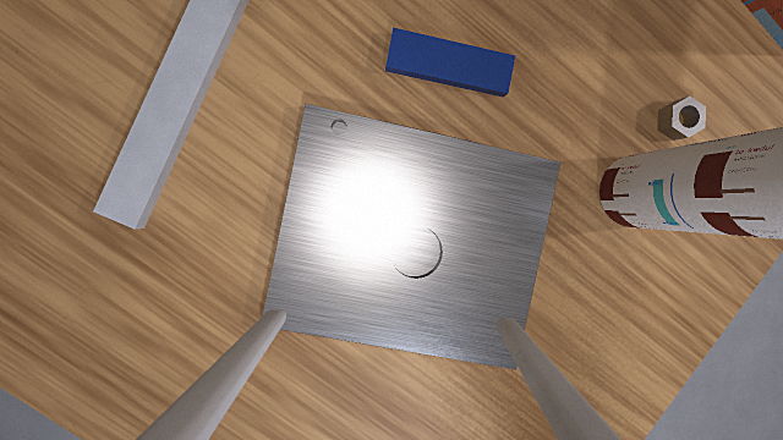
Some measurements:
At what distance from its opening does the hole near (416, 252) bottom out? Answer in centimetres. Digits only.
0.8

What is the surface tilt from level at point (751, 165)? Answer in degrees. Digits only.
90

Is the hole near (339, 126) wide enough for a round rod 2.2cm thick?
no

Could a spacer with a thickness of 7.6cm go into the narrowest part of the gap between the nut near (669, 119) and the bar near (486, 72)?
yes

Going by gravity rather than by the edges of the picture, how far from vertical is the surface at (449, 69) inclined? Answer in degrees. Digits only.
90

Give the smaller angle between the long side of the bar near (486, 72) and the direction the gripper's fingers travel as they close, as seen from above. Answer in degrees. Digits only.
8

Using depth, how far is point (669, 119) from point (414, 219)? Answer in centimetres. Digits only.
19.9

